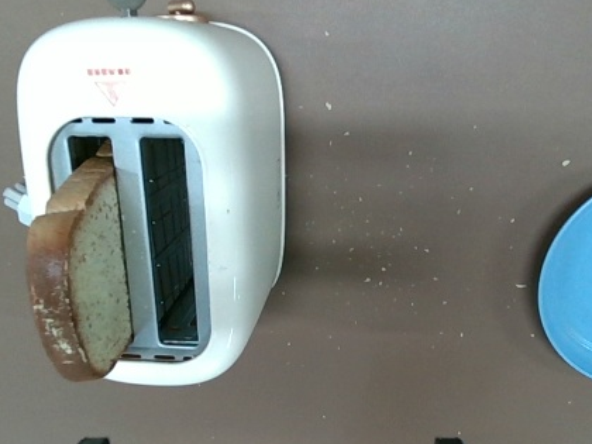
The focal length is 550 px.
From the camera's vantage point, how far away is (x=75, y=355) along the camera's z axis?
0.874 feet

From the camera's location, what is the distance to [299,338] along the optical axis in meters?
0.510

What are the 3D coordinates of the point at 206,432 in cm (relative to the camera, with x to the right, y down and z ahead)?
(-9.2, 21.6, 55.3)

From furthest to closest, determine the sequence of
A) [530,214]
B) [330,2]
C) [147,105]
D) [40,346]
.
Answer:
1. [40,346]
2. [530,214]
3. [330,2]
4. [147,105]

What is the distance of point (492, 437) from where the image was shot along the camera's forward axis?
0.519 m

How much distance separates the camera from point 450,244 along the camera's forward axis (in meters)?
0.467

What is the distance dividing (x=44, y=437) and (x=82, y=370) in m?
0.378

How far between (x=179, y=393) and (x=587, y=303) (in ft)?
1.282

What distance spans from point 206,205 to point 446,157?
0.227 m

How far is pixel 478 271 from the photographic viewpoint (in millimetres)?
471

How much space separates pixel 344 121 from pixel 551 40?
0.551 ft

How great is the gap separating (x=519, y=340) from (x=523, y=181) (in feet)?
0.485

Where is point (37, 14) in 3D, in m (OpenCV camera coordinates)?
(-0.208, -0.166, 0.448)

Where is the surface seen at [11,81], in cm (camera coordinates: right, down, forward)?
(-23.8, -11.8, 46.6)

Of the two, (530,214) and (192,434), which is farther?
(192,434)

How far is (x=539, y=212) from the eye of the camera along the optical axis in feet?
1.477

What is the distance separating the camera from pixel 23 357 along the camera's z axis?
0.549 meters

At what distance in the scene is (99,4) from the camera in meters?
0.440

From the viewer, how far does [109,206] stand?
29.9 cm

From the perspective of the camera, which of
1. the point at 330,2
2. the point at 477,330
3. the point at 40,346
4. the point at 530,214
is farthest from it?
the point at 40,346

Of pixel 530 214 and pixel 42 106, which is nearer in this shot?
pixel 42 106

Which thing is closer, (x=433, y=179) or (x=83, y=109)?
(x=83, y=109)

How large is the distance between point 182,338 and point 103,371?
0.061 m
